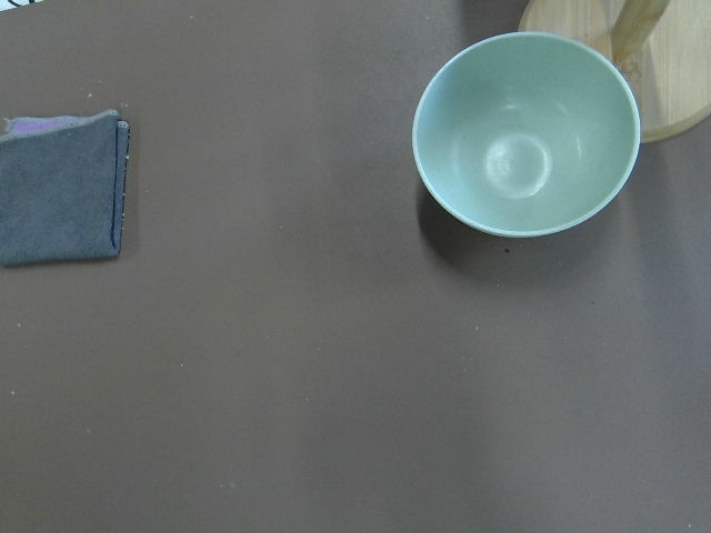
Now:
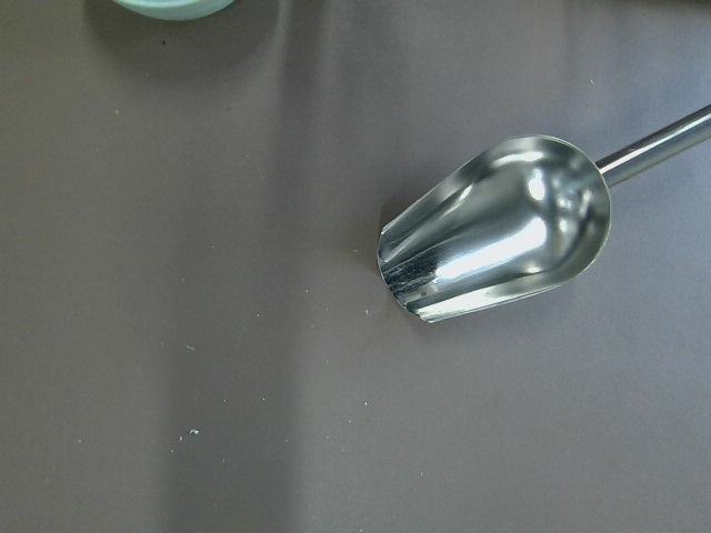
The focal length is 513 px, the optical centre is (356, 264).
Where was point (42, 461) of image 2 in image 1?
out of view
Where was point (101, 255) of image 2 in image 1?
[495, 482]
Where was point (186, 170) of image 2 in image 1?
[563, 376]
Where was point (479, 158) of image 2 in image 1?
out of view
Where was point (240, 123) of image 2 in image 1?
[608, 316]
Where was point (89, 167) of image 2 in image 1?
[461, 389]
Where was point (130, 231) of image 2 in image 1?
[520, 451]
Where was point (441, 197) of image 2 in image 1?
out of view
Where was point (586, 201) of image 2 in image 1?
out of view
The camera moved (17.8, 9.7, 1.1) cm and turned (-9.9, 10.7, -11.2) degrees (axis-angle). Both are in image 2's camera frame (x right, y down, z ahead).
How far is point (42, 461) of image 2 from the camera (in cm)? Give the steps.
Match in image 1: out of view, so can't triangulate
Depth ≈ 35.2 cm
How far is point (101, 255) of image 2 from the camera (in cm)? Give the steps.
Match in image 1: (495, 482)
Lens distortion: small
With the camera's turn undone = (495, 482) rotated by (9.9, -10.7, 11.2) degrees = (359, 392)
Shift in x = 359 - 101 = 258 px
Pixels from centre = 359 - 356 = 3 px
Depth = (focal length * move right - pixels from centre * move ahead) / shift = (513 * 17.8 - 3 * 1.1) / 258 = (9131.4 - 3.3) / 258 = 9128.1 / 258 = 35.4 cm
